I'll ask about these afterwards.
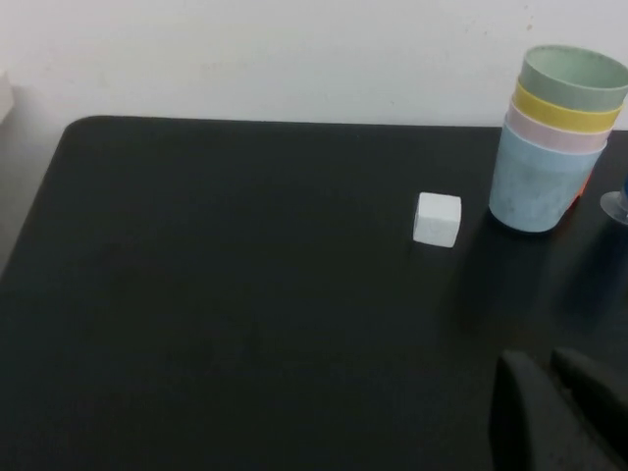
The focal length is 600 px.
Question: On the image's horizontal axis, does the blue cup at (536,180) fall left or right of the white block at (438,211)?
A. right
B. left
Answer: A

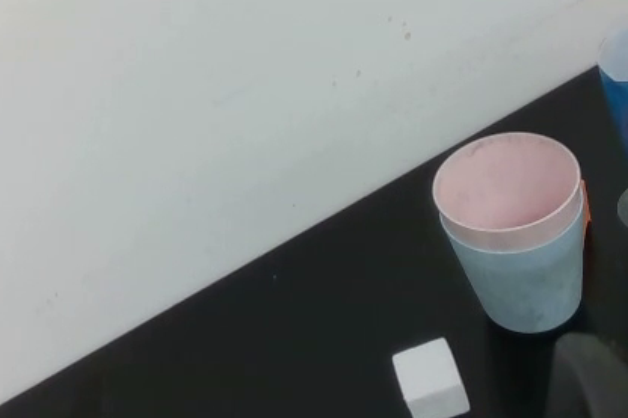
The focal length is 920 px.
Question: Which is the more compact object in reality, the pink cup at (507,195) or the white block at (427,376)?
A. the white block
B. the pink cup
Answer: A

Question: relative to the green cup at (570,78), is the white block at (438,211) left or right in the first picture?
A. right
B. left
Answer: B

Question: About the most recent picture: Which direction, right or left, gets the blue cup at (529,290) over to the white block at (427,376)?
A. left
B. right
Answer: A

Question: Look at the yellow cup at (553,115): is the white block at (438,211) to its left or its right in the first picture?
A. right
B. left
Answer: B

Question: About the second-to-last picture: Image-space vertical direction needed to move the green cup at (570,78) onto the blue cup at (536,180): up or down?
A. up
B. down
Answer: B

